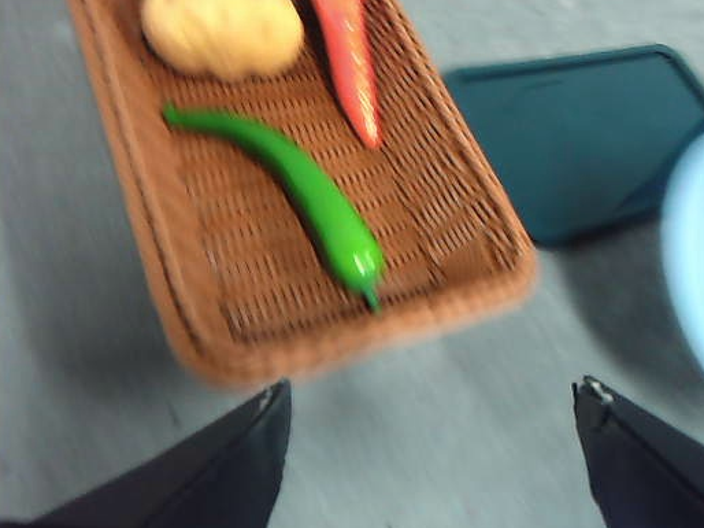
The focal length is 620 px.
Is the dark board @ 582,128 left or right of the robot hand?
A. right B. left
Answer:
A
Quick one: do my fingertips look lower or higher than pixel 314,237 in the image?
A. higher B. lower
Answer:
B
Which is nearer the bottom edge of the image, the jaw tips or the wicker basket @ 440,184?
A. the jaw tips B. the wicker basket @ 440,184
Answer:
A
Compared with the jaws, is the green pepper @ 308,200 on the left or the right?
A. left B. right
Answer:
A
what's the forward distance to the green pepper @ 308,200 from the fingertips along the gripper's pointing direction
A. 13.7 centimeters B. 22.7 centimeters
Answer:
B
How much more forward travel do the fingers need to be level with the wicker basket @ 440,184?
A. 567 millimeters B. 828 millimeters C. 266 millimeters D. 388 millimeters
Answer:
C
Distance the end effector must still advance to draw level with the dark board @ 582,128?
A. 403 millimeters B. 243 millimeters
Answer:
A
